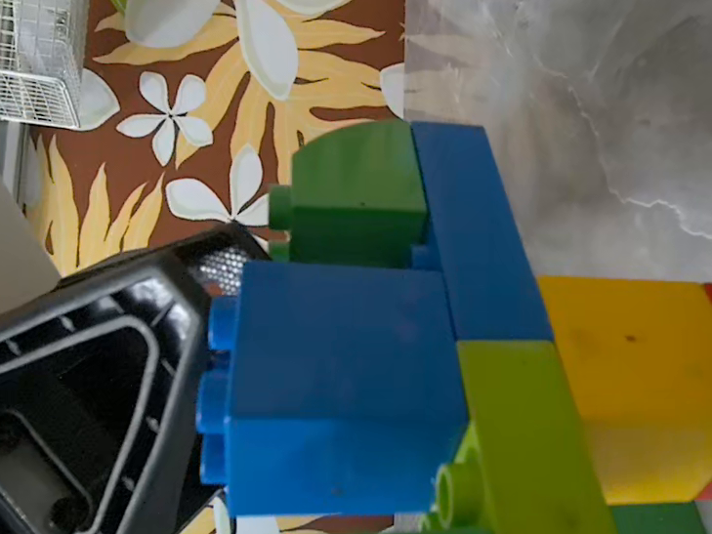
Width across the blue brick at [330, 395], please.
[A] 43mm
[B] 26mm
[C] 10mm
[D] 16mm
[A]
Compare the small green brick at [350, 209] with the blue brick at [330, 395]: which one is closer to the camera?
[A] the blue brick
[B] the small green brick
[A]
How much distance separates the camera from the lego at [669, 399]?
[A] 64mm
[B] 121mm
[B]
